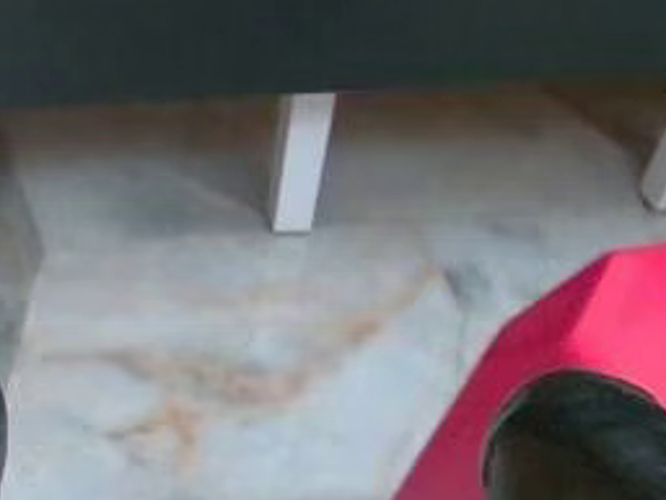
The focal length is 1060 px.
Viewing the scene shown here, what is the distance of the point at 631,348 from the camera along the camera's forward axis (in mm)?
307

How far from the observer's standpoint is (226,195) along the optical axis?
1017 millimetres

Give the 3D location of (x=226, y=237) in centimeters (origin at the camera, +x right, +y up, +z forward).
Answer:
(-10.0, 1.1, 97.5)

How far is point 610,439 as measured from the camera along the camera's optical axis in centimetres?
8.8

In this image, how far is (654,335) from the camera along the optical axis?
1.027 ft

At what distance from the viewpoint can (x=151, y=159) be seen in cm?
104.2

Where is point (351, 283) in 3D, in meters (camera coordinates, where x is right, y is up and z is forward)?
(0.013, -0.031, 0.956)

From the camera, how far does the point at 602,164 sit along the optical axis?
45.22 inches

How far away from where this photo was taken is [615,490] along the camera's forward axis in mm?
83

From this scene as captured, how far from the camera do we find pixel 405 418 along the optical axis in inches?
33.49

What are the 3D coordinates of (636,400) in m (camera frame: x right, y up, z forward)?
(0.026, -0.013, 0.096)

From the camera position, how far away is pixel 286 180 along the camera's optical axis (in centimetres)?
94.8
